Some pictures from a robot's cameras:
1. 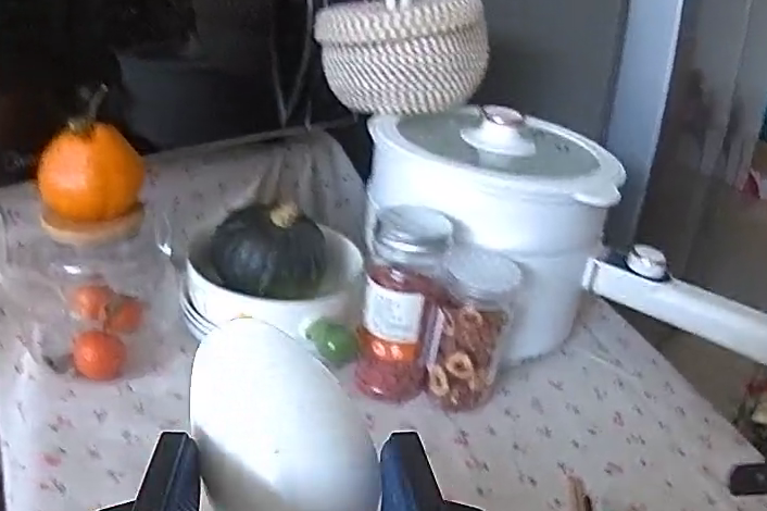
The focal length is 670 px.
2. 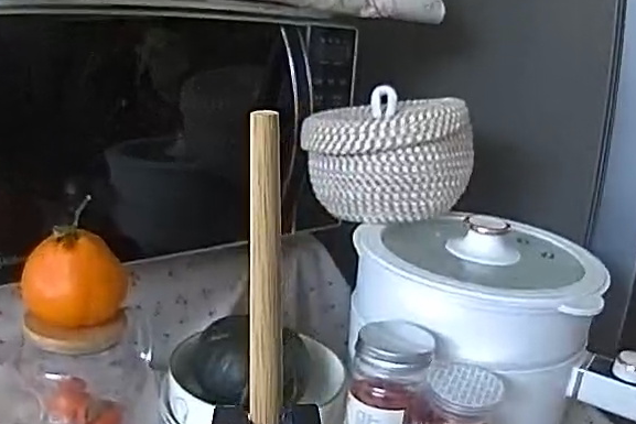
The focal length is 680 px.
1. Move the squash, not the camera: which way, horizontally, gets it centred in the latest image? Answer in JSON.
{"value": "right"}
